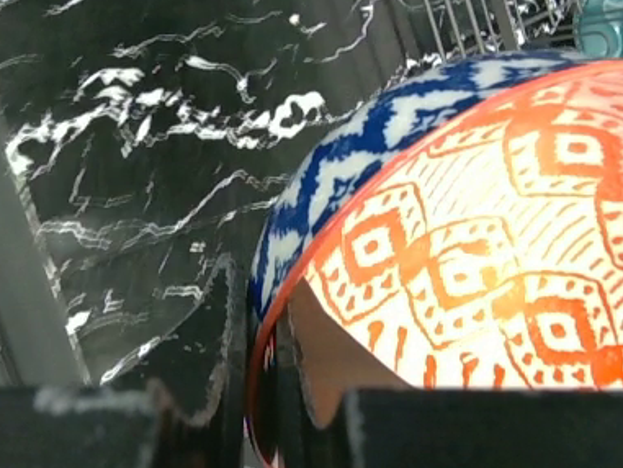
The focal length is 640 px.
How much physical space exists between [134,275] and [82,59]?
13.5 cm

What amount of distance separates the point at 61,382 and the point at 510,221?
0.315m

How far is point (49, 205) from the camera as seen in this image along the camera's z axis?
368 millimetres

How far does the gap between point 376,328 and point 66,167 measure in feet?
0.860

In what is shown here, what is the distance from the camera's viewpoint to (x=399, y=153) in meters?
0.099

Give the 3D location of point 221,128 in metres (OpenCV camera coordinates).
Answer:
(-0.058, -0.068, 0.408)

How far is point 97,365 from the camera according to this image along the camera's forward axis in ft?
1.305

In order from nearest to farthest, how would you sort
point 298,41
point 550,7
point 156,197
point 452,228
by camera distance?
point 452,228, point 156,197, point 298,41, point 550,7

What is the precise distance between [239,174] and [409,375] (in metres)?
0.265

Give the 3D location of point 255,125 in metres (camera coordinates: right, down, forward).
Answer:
(-0.037, -0.072, 0.419)

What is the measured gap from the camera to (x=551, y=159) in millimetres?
157

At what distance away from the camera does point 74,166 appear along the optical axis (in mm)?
370

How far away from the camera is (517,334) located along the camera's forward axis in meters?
0.180

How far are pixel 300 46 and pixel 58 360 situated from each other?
0.831ft

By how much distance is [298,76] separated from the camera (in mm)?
427

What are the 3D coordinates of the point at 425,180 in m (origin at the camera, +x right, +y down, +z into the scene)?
(0.028, -0.013, 0.160)

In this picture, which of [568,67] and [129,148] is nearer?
[568,67]

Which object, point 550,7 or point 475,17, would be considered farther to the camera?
point 550,7

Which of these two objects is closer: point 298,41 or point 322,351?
point 322,351

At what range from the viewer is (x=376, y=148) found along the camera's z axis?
0.104 metres

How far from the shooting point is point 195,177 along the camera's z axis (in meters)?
0.406

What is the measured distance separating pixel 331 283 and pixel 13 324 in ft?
0.918

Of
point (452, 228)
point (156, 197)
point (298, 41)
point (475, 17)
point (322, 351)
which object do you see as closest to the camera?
point (322, 351)
